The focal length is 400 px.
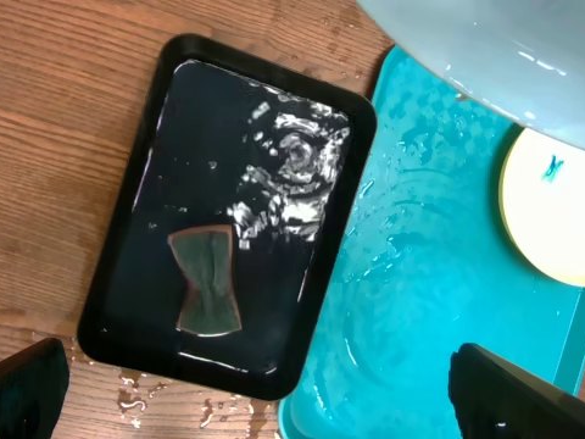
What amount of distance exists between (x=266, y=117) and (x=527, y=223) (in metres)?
0.280

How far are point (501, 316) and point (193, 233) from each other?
1.059 ft

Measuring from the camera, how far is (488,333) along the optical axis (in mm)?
417

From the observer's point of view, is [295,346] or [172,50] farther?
[295,346]

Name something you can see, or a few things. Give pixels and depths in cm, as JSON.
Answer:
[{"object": "dark sponge", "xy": [206, 282], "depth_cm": 32.8}]

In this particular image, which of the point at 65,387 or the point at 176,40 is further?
the point at 176,40

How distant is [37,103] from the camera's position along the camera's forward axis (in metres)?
0.314

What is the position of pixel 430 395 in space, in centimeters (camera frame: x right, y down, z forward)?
(13.8, 17.7, 40.7)

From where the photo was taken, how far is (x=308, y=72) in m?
0.367

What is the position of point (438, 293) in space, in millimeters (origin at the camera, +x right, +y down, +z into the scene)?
(143, 73, 403)

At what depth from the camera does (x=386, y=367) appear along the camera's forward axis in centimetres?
39.5

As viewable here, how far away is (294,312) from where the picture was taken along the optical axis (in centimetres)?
36.8

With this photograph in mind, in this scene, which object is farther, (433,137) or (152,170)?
(433,137)

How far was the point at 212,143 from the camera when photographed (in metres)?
0.345

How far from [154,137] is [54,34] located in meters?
0.118

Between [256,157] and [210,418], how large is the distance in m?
0.243

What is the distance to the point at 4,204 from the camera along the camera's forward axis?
31.1cm

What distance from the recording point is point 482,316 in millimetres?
415
